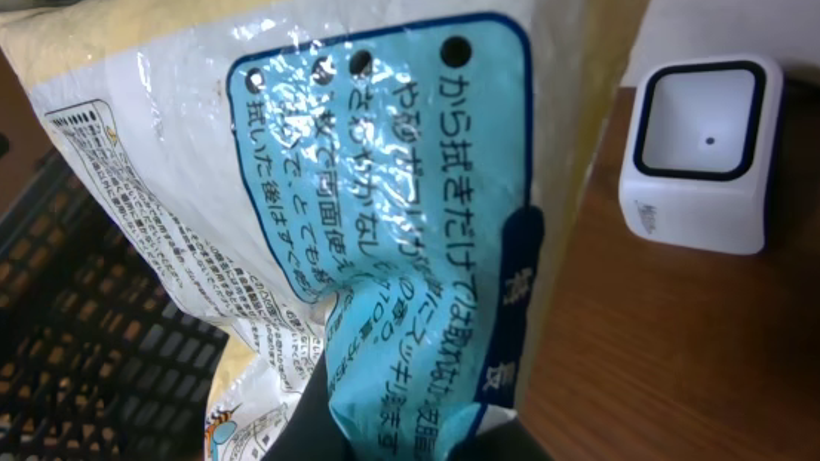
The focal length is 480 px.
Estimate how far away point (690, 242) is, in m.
0.356
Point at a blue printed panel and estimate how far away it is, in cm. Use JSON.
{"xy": [404, 180], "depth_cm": 6.4}
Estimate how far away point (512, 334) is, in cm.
6.4
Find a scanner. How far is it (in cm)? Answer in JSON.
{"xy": [700, 150], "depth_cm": 32.5}
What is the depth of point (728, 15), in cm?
35.8
